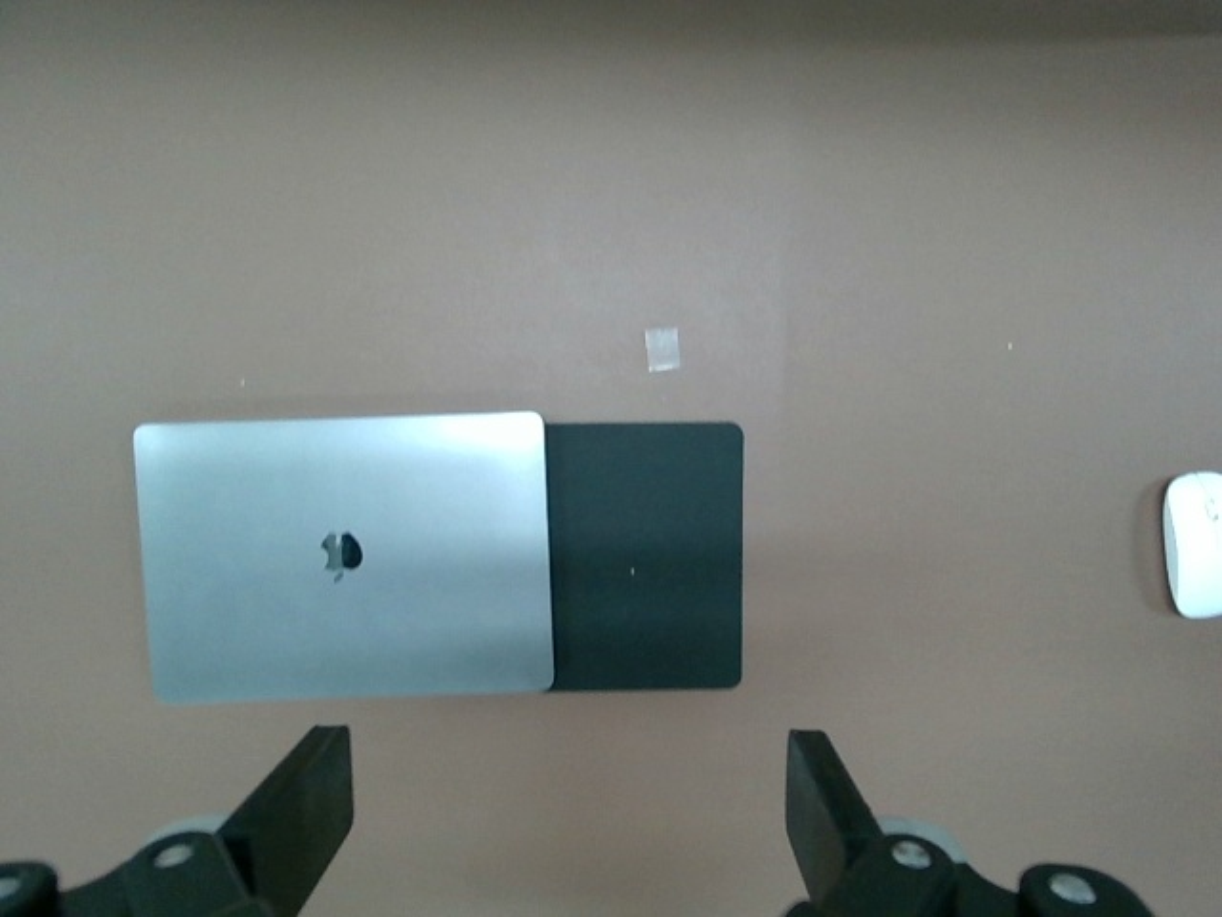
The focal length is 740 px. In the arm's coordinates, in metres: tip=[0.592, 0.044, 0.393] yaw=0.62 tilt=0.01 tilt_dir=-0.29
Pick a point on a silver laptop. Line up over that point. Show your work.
Silver laptop: at (354, 554)
Where the gripper would land: (600, 498)
Error right in the image ≈ -0.184 m
Error up in the image ≈ -0.037 m
Image right, in the arm's axes = (cos(yaw), sin(yaw)) = (cos(0.62), sin(0.62)) = (0.814, 0.581)
Image up, in the arm's axes = (-sin(yaw), cos(yaw)) = (-0.581, 0.814)
Move = error right · image right + error up · image up = -0.184 · (0.814, 0.581) + (-0.037) · (-0.581, 0.814) = (-0.128, -0.137) m
Target = tip + move = (0.592, 0.044) + (-0.128, -0.137) = (0.464, -0.093) m
Length of the move = √((-0.128)² + (-0.137)²) = 0.187 m
Lined up already (within 0.02 m)? 0.187 ≥ 0.02, so no
